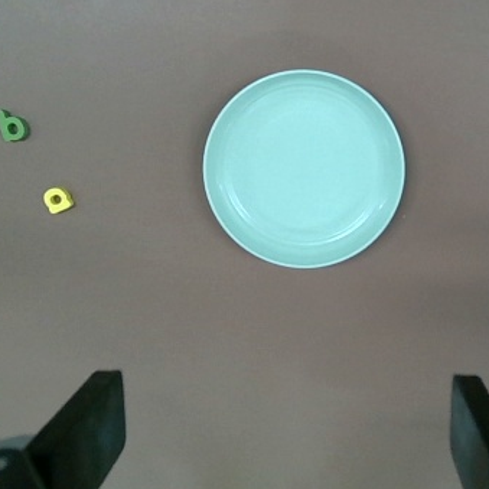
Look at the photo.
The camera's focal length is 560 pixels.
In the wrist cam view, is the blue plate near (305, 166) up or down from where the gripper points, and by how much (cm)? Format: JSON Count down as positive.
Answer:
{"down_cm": -3.0}
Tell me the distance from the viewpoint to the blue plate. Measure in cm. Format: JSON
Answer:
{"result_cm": 57.2}
